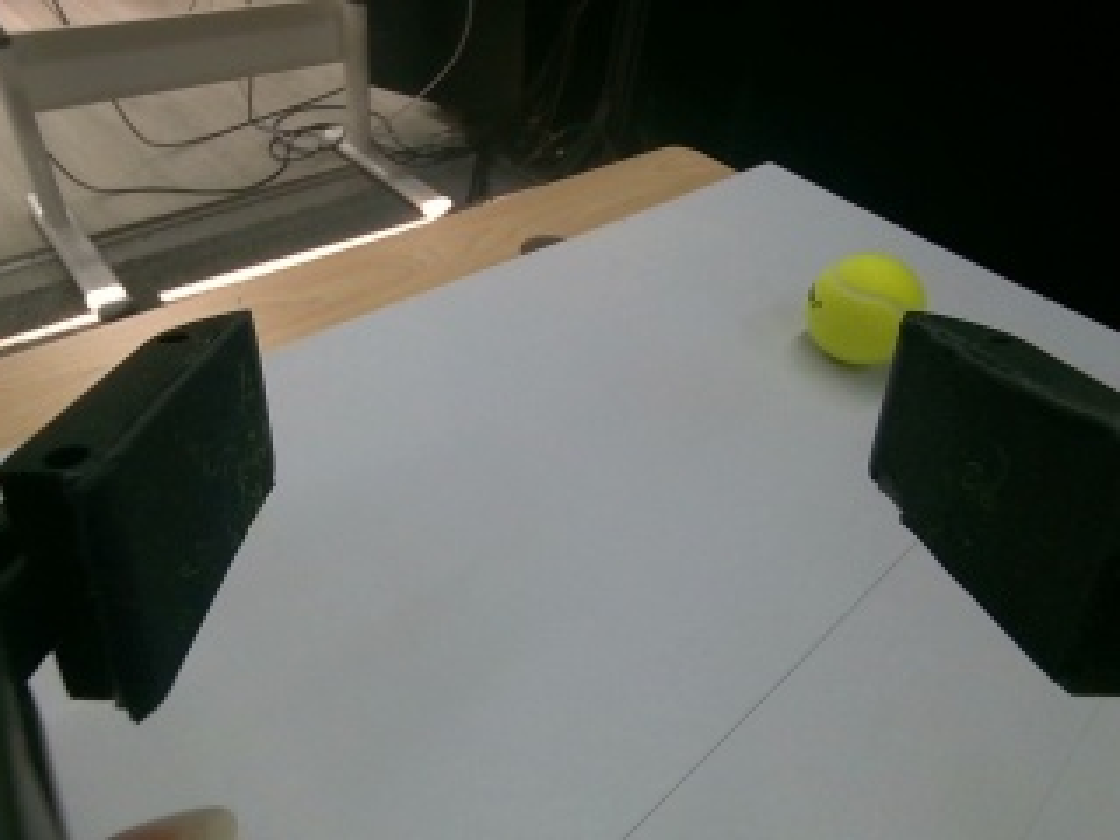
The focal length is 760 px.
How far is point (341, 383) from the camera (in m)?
0.407
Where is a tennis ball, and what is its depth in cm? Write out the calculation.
Location: (866, 288)
Edges: (830, 354), (894, 258)
Size in pixels = √((894 − 830)² + (354 − 258)²) = 115 px
Actual size ≈ 6.4 cm
Distance = focal length × actual size / size in pixels = 760 × 6.4 / 115 = 42.3 cm
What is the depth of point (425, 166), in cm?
210.1
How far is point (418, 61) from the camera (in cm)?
195.6
